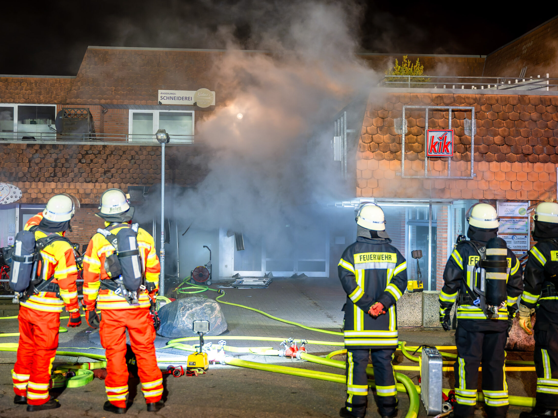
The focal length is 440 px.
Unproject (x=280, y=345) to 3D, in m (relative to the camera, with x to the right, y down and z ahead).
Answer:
(0.01, 1.91, 6.17)

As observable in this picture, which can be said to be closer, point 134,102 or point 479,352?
point 479,352

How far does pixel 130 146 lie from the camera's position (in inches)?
520

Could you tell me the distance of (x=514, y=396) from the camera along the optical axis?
438cm

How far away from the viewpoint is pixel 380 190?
26.0ft

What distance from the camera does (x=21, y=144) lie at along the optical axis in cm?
1298

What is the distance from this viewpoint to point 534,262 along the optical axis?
14.2 feet

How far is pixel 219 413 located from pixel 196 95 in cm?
1222

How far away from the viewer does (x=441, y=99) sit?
8088mm

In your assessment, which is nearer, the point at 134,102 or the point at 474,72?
the point at 134,102

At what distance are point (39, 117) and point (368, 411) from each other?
14740 mm

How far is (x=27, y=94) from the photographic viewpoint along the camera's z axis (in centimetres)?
1460

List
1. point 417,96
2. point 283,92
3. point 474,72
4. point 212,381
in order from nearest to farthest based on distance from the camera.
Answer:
1. point 212,381
2. point 417,96
3. point 283,92
4. point 474,72

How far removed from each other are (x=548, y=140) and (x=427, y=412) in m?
6.21

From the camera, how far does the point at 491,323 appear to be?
3929mm

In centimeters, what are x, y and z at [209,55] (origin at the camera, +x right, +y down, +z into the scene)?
(-233, -517, 1480)

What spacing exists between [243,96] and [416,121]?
7.10m

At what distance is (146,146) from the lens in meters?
13.2

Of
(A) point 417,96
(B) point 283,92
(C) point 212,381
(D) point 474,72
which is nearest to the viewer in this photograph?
(C) point 212,381

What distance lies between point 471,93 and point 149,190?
27.5 ft

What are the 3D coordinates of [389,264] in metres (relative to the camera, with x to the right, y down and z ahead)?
(1.02, 0.51, 4.12)

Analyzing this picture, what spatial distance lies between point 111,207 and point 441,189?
19.7 ft

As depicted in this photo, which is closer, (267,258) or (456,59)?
(267,258)
